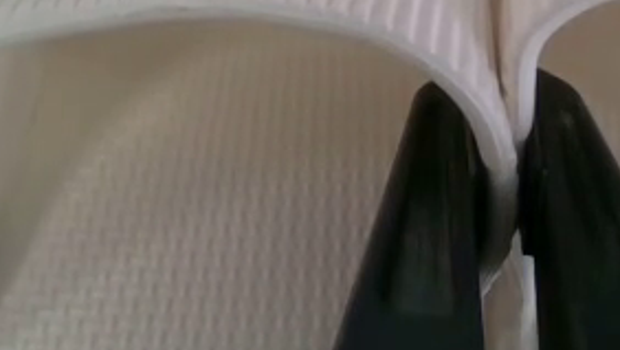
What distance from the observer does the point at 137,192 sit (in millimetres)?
177

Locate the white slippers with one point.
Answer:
(187, 67)

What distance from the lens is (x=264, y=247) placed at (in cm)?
16.5

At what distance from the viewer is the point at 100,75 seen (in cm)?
17.6

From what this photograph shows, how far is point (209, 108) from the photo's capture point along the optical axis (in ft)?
0.578

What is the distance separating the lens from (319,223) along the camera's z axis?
0.534 feet

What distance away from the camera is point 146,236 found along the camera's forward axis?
172 millimetres
